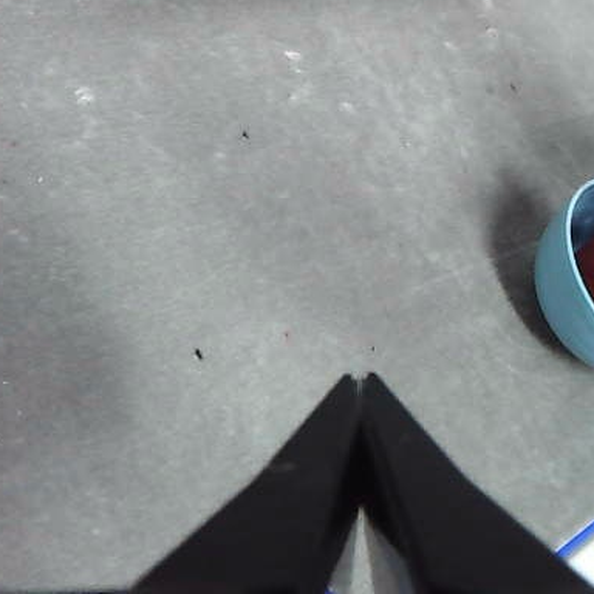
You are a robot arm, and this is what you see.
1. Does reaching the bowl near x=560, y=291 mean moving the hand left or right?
right
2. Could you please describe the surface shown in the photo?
It is a flat grey surface with small dark specks and some pale marks.
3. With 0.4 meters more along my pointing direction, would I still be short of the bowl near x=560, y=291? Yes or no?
no
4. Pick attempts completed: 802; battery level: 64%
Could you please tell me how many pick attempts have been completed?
802 pick attempts have been completed.
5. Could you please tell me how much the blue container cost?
Sorry, the photo can't show that.
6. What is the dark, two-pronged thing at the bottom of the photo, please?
The gripper's fingers.
